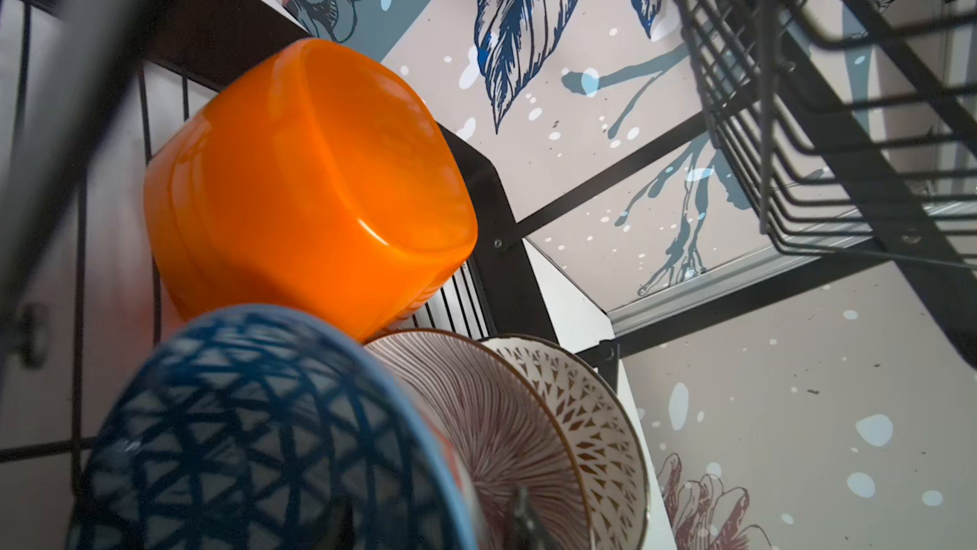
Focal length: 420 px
To aim the arm at the orange bowl @ x=307, y=201, jog it 1.4 inches left and 1.9 inches up.
The forward offset of the orange bowl @ x=307, y=201 from the gripper's fingertips along the approach axis is 2.4 inches.
